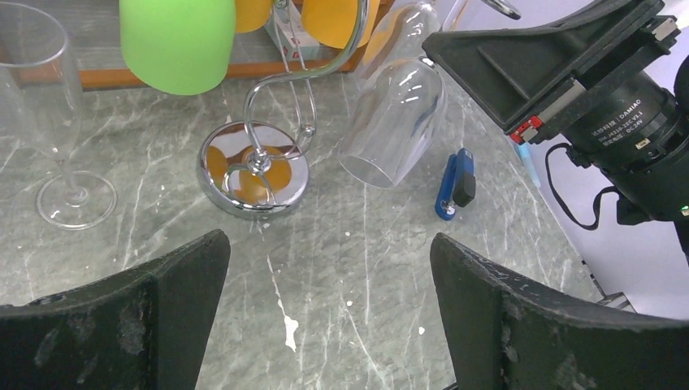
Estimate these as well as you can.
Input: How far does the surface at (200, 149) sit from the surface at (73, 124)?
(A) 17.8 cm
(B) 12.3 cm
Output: (A)
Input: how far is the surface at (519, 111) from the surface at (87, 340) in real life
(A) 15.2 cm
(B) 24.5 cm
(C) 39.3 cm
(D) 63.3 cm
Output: (B)
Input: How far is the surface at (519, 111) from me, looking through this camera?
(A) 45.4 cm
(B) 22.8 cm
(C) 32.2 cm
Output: (B)
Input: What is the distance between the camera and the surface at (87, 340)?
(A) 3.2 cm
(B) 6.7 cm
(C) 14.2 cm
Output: (B)
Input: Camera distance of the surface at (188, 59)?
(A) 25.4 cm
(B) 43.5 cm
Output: (A)
